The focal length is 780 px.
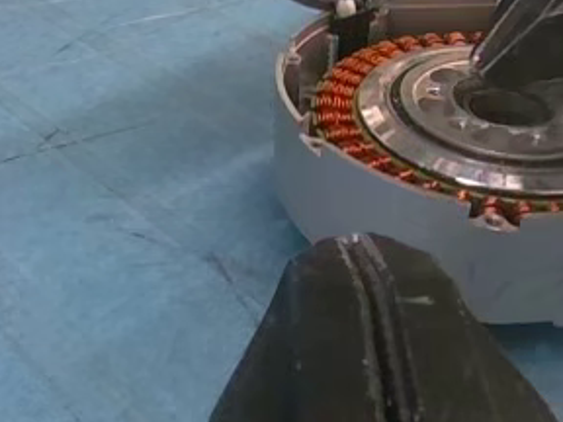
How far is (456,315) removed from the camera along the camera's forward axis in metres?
0.08

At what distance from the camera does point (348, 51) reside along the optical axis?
18.4 cm

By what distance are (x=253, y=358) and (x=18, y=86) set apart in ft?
0.54

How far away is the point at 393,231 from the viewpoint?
131 mm

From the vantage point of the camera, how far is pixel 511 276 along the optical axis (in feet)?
0.42

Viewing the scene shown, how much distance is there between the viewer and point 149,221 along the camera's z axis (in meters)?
0.17

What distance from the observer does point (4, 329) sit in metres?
0.14

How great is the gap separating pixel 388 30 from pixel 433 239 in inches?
3.14

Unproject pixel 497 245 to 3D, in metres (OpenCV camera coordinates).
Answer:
(0.035, 0.006, 0.123)

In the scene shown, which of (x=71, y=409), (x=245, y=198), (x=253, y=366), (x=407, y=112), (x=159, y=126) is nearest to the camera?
(x=253, y=366)

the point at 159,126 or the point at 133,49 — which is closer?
the point at 159,126

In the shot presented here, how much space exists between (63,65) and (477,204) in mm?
140

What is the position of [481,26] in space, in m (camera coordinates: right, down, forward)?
(0.050, -0.046, 0.192)

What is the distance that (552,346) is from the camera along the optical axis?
140mm

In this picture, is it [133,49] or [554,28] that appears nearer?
[554,28]

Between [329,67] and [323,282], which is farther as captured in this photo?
[329,67]

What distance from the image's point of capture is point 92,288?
15.1 cm

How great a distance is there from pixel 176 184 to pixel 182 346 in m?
0.05

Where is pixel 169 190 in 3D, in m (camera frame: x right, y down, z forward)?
(-0.026, -0.005, 0.177)

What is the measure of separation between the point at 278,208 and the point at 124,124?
53mm

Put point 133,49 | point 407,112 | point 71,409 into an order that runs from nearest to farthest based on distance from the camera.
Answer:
point 71,409 < point 407,112 < point 133,49

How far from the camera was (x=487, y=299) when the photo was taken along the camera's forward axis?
13.1 cm

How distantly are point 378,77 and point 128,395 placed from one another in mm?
85
